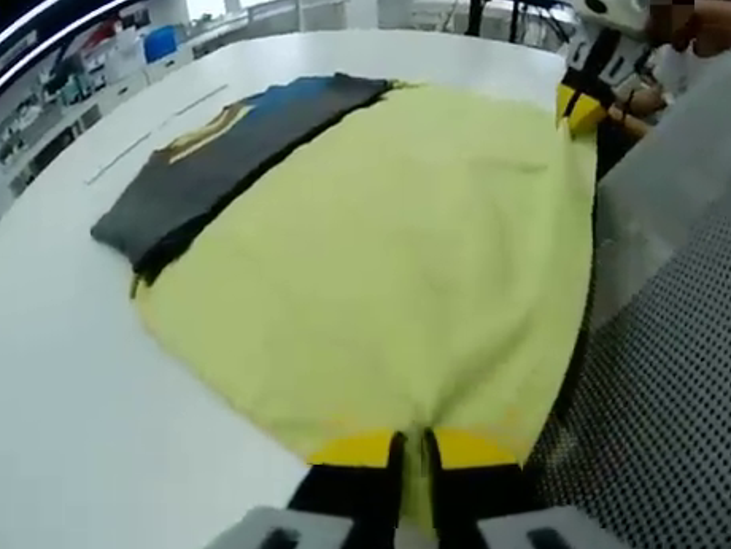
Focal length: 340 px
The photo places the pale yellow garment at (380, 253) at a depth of 188mm.
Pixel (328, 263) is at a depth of 188mm.
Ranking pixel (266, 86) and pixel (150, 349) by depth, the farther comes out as pixel (266, 86).
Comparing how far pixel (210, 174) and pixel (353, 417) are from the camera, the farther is pixel (210, 174).
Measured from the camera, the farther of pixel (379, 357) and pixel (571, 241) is pixel (571, 241).
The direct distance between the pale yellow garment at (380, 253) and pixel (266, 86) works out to 416mm.
